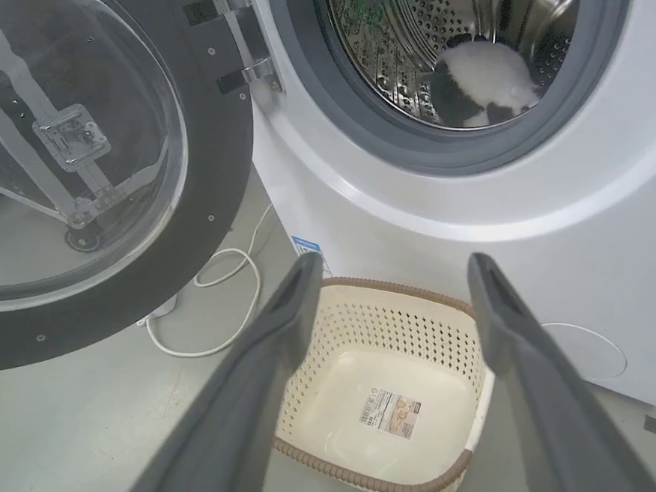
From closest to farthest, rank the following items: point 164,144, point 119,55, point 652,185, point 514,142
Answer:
point 652,185
point 514,142
point 119,55
point 164,144

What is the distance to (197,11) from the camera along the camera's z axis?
15.52 inches

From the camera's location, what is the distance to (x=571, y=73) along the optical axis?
0.253 metres

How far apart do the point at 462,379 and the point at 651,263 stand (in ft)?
1.022

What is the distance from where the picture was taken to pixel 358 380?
587 millimetres

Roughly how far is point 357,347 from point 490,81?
1.520 ft

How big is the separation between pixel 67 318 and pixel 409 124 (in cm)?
44.4

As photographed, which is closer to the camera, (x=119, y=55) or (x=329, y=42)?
(x=119, y=55)

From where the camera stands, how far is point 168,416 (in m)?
0.664

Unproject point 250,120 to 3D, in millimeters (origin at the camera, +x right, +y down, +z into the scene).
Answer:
(-95, -154, 467)

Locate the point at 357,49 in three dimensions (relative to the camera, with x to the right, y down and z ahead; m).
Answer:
(0.039, -0.266, 0.490)

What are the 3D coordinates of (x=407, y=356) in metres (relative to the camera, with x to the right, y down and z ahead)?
(0.125, 0.176, 0.575)

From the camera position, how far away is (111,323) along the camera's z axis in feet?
1.461

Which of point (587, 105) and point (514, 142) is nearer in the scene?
point (587, 105)

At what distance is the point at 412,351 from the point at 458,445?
0.489 ft

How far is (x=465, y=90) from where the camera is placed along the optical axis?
51.2 centimetres

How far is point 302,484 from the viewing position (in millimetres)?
507

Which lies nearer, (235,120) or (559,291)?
(559,291)

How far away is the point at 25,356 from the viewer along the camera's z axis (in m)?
0.408

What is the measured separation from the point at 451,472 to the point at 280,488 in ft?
0.945

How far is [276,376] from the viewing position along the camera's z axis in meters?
0.078

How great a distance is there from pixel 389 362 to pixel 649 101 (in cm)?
48.5

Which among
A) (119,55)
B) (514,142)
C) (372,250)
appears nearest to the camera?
(514,142)
